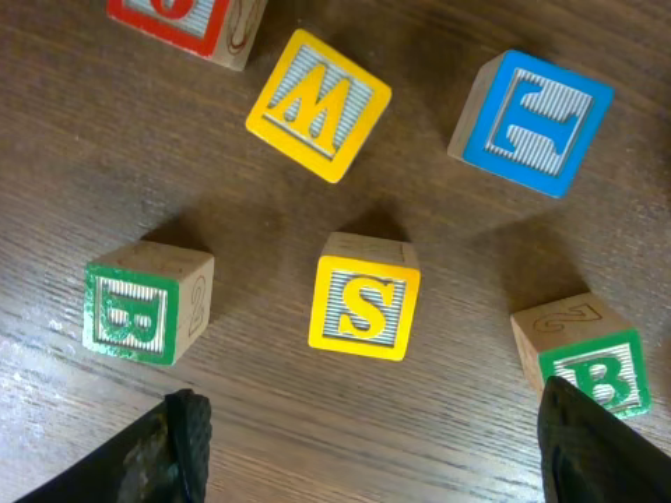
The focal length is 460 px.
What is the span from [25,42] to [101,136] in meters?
0.038

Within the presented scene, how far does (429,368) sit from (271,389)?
0.063 metres

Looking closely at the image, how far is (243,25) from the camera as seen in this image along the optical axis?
13.4 cm

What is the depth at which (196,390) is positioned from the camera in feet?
0.607

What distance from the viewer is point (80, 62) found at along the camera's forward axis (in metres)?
0.157

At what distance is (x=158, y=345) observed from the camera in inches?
5.75

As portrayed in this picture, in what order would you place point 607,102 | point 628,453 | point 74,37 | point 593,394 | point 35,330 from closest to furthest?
point 628,453 → point 607,102 → point 593,394 → point 74,37 → point 35,330

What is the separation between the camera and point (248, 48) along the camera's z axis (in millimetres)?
145

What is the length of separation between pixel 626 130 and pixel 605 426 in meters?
0.112

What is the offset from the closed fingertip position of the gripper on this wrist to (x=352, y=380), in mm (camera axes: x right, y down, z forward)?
(3, 16, 81)

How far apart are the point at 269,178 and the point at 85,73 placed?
7.1 centimetres

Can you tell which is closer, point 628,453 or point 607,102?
point 628,453

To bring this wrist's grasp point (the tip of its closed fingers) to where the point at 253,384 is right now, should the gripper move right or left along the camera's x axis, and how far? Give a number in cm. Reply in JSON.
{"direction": "left", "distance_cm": 3.6}

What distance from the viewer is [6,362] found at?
0.628 ft

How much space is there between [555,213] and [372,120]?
75mm

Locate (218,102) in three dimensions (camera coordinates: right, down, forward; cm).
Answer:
(-3.9, -5.0, 15.5)

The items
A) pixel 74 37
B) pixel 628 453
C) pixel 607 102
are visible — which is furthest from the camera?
pixel 74 37

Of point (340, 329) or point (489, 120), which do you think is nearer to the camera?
point (489, 120)

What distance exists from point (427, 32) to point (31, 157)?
145 mm

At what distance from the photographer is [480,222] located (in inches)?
6.12

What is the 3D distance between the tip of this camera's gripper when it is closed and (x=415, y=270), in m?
0.049

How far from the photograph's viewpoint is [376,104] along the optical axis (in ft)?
0.396

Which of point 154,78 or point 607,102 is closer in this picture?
point 607,102

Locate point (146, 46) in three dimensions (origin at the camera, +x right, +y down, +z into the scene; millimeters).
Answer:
(-62, -68, 153)

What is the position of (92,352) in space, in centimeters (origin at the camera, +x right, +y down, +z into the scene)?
(-9.7, 4.1, 18.6)

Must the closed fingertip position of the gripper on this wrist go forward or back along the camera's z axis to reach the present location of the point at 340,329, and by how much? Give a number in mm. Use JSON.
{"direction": "forward", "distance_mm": 43}

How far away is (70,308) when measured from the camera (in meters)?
0.181
